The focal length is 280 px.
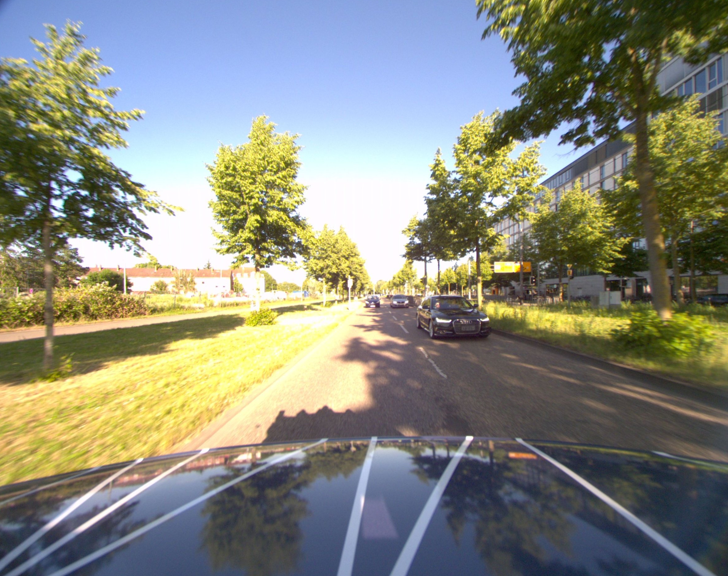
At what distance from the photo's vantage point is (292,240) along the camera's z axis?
15.7 meters

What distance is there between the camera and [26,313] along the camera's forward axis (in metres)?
13.9

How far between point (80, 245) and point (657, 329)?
1187 cm

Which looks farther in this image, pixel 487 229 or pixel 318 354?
pixel 487 229

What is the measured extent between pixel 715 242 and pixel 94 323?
46182 mm

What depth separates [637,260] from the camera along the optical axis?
32740mm

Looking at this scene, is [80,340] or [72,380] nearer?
[72,380]

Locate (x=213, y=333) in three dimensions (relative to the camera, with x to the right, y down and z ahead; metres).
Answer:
(-6.78, 2.09, 12.96)

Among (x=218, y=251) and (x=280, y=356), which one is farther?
(x=218, y=251)

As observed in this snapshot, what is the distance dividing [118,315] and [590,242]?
3517cm

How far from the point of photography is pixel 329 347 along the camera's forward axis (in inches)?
359

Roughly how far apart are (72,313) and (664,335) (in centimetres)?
2417

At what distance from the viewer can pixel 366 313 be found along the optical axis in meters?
24.9

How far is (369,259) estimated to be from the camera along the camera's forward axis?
143 feet

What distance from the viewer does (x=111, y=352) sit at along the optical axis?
8.95m

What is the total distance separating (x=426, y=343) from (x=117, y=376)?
26.4 feet

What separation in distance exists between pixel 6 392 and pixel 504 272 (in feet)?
214

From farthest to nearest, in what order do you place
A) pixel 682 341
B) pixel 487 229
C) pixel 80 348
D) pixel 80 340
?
pixel 487 229
pixel 80 340
pixel 80 348
pixel 682 341

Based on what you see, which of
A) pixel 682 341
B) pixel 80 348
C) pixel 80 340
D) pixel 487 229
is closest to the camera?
pixel 682 341

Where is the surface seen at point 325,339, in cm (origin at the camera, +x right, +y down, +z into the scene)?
(-144, 195, 1066)

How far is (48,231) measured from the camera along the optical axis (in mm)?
6011

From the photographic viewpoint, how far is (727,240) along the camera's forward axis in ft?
75.3

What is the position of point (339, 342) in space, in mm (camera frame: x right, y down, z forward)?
(-866, 1949, 10025)
